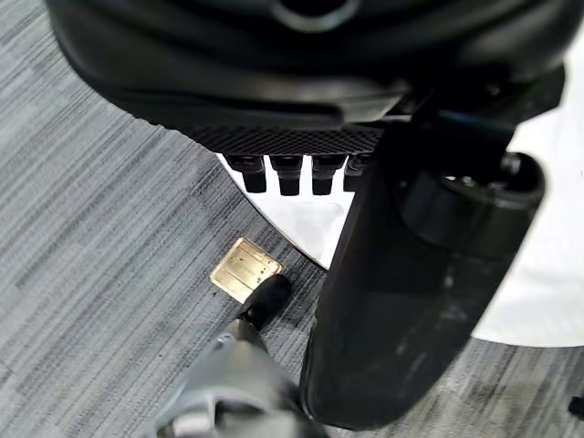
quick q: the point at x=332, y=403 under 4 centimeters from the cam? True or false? false
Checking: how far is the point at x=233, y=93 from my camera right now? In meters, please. Roughly 0.047 meters.
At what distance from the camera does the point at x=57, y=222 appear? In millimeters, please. Somewhere near 608 millimeters.
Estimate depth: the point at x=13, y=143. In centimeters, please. I'd say 63.5 centimeters.
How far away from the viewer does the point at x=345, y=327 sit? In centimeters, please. Roughly 6.3 centimeters from the viewpoint.
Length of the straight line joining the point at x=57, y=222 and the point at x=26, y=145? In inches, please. Looks like 8.3 inches.
